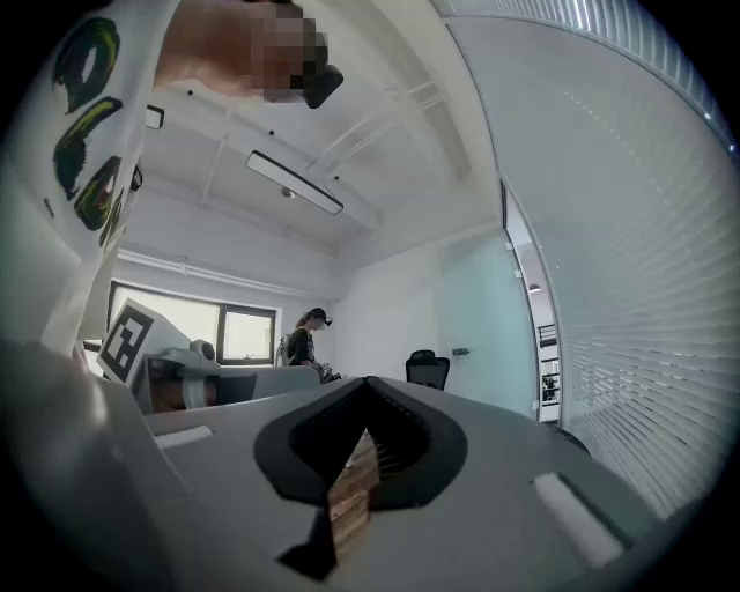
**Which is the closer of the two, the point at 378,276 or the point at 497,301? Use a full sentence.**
The nearer to the camera, of the point at 378,276 and the point at 497,301, is the point at 497,301.

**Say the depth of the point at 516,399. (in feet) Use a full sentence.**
The z-distance from the camera to the point at 516,399 is 4.5 ft.

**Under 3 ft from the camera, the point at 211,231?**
no

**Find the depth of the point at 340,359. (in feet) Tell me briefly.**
The depth of the point at 340,359 is 10.3 ft.

